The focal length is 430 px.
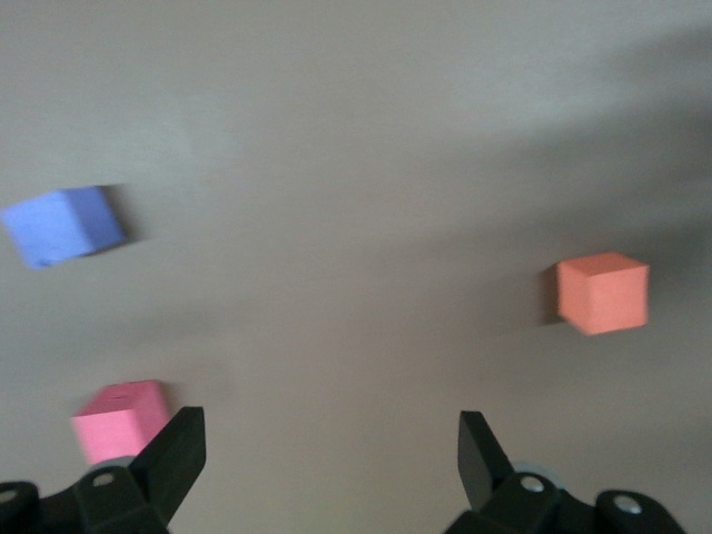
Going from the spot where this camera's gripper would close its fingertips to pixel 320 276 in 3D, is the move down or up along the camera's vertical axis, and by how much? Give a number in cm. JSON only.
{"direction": "up", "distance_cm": 5.7}

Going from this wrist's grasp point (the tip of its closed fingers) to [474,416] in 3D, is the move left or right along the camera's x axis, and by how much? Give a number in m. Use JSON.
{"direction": "right", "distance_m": 0.049}

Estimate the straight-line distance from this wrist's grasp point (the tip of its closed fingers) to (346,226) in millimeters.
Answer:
305

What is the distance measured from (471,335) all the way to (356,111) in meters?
0.270

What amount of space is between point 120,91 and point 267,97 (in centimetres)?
13.9

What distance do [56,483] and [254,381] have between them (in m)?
0.280

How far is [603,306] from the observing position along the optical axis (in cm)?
41.4

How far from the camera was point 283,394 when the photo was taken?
0.496 metres

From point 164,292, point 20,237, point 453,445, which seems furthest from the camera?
point 453,445

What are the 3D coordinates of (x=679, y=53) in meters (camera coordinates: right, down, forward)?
(0.312, -0.213, 0.418)

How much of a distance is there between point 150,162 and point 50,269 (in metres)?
0.159

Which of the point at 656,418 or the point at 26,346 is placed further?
the point at 656,418

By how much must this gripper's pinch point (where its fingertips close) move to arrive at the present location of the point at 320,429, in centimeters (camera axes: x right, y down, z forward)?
(-3.5, 12.5, 34.6)

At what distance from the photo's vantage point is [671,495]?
0.555 meters

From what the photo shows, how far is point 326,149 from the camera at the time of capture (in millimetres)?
428

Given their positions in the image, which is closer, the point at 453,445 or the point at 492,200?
the point at 492,200

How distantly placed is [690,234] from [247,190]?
1.562ft

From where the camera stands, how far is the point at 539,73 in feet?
1.368

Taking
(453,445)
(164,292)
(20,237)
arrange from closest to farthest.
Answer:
(20,237), (164,292), (453,445)

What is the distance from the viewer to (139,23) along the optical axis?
1.286ft

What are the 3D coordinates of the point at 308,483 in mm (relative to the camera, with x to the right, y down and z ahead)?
(-63, 261, 530)

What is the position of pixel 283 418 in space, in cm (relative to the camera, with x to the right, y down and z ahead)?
(-9.0, 17.2, 50.4)

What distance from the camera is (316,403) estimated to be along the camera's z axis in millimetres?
501

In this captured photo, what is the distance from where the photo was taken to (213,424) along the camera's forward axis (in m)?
0.503

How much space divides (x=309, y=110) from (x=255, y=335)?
24.4cm

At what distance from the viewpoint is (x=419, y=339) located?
0.485 meters

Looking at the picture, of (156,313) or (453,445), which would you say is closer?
(156,313)
